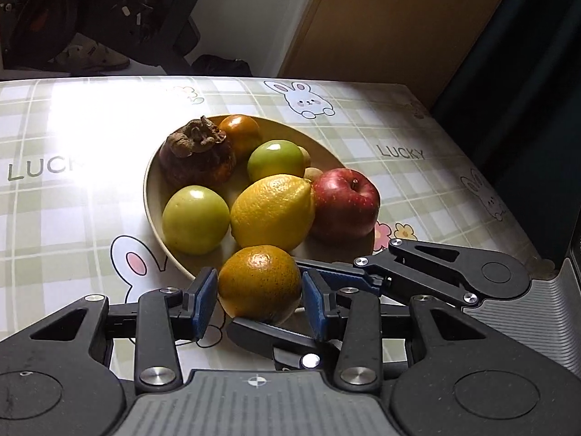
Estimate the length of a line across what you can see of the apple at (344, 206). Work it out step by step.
Actual size ≈ 6.1 cm
Endpoints: (343, 243), (347, 168)
Apparent size = √((347 − 343)² + (243 − 168)²) = 75 px
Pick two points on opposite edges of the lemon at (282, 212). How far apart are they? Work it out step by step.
Actual size ≈ 5.8 cm
Endpoints: (230, 207), (314, 216)
Apparent size = √((314 − 230)² + (216 − 207)²) = 84 px
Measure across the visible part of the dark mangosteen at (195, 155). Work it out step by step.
Actual size ≈ 5.6 cm
Endpoints: (161, 168), (231, 143)
Apparent size = √((231 − 161)² + (168 − 143)²) = 74 px
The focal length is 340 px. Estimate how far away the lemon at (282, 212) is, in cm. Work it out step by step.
Depth = focal length × actual size / apparent size = 340 × 5.8 / 84 = 23.5 cm
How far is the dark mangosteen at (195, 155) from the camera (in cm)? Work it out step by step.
Depth = focal length × actual size / apparent size = 340 × 5.6 / 74 = 25.7 cm
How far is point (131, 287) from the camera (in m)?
0.217
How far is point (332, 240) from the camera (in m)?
0.270
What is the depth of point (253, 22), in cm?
116.8
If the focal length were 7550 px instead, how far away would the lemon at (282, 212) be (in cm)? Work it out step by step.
Depth = focal length × actual size / apparent size = 7550 × 5.8 / 84 = 521.3 cm
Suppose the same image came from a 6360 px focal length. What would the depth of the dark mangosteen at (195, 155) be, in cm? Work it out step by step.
Depth = focal length × actual size / apparent size = 6360 × 5.6 / 74 = 481.3 cm
